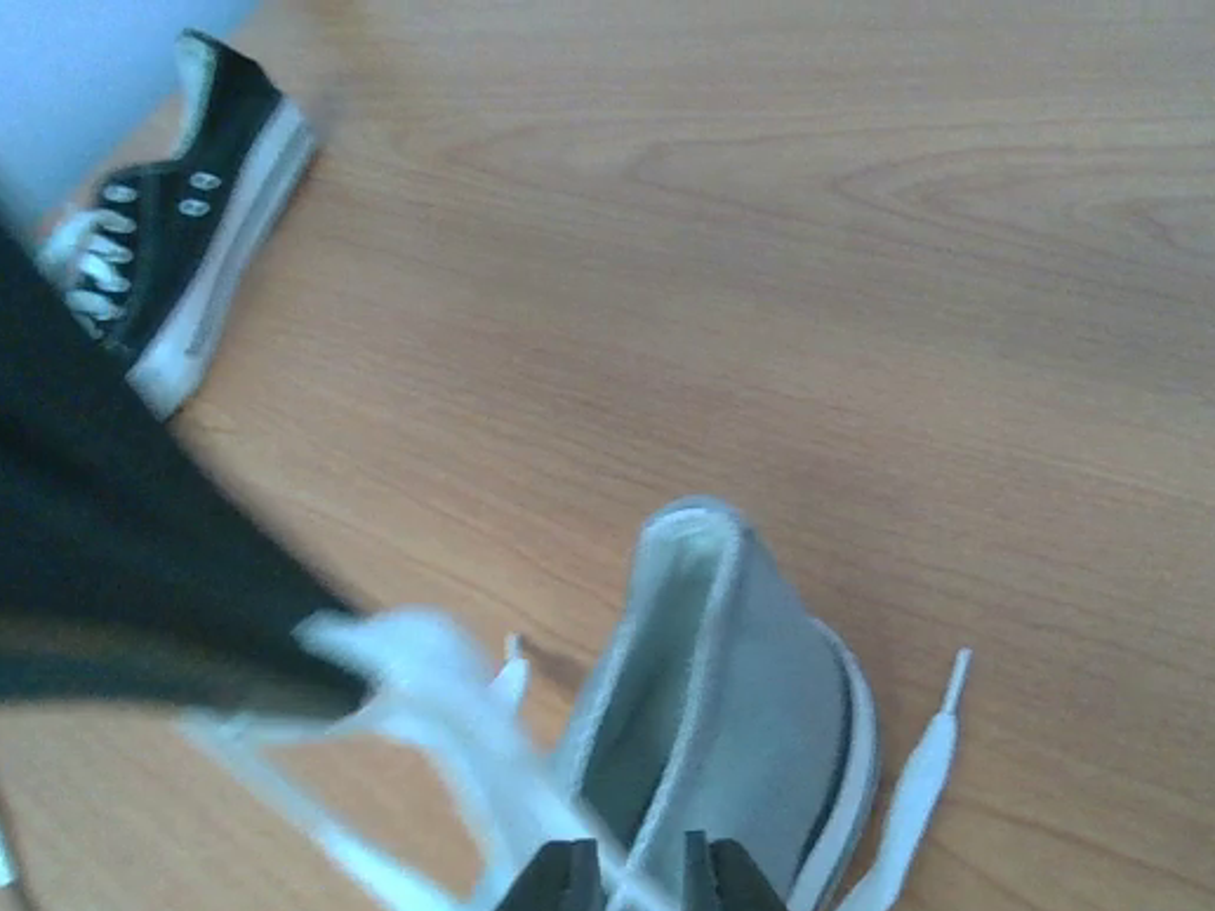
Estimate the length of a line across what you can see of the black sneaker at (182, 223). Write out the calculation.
Actual span: about 7.4 cm
Opposite edges: (107, 174), (247, 265)
Apparent span = sqrt((247 - 107)^2 + (265 - 174)^2) = 167 px
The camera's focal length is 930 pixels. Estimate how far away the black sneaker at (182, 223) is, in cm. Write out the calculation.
Depth = focal length * actual span / apparent span = 930 * 7.4 / 167 = 41.2 cm
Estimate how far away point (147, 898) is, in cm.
27.8
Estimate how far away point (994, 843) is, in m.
0.202
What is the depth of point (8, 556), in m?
0.087
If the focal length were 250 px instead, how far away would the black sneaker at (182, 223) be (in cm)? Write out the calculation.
Depth = focal length * actual span / apparent span = 250 * 7.4 / 167 = 11.1 cm
